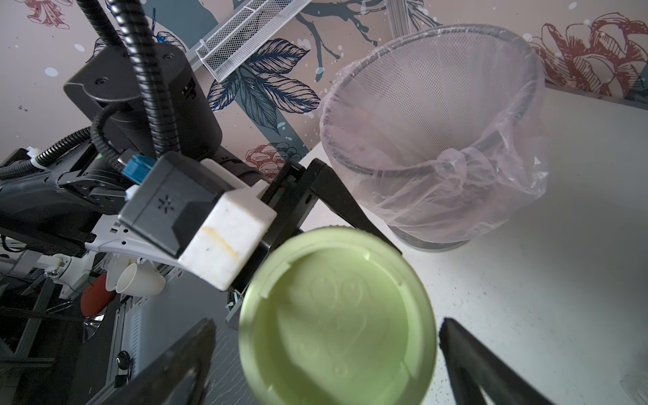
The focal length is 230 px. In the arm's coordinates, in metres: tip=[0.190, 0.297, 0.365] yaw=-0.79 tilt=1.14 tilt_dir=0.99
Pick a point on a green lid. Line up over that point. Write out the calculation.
Green lid: pixel (336, 316)
Spot straight below the gripper: (329, 330)
Gap right in the image ≈ 0.004 m
Gap up in the image ≈ 0.005 m
Image right, in the arm's axes = (cos(yaw), sin(yaw)) = (cos(-0.79), sin(-0.79)) = (0.704, -0.710)
Image up, in the arm's axes = (-sin(yaw), cos(yaw)) = (0.710, 0.704)
Move = gap right × image right + gap up × image up = 0.004 × (0.704, -0.710) + 0.005 × (0.710, 0.704) = (0.006, 0.001) m
New position = tip + move = (0.190, 0.297) + (0.006, 0.001) = (0.196, 0.298) m
Length of the move = √(0.006² + 0.001²) = 0.006 m
Lined up before moving (within 0.02 m)? 0.006 < 0.02, so yes
